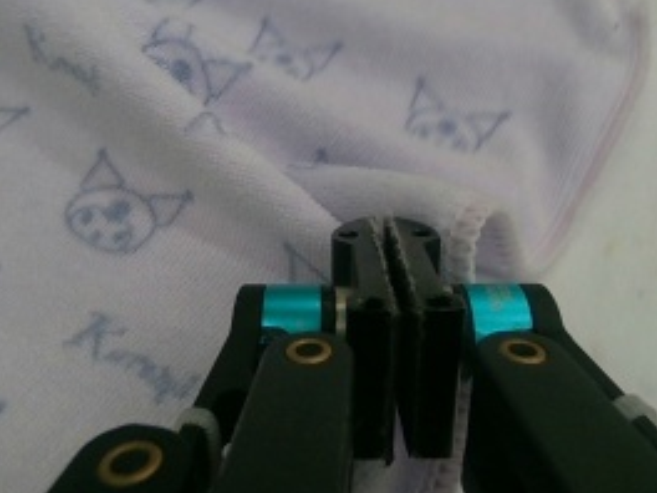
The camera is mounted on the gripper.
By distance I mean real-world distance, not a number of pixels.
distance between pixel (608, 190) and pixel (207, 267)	107 millimeters
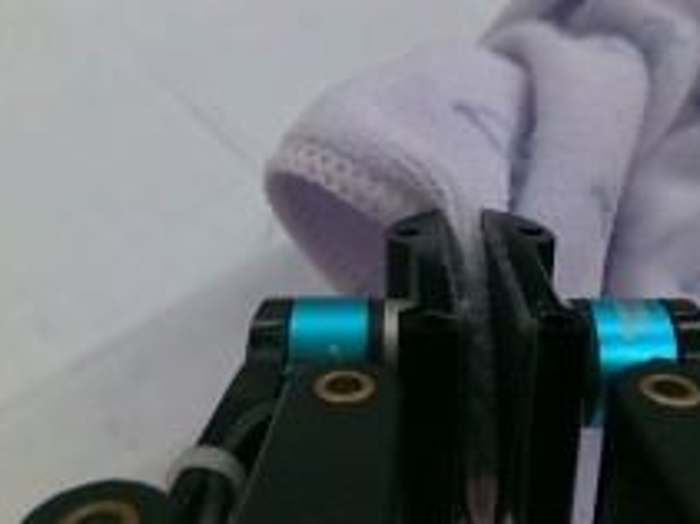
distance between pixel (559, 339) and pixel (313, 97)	190 millimeters
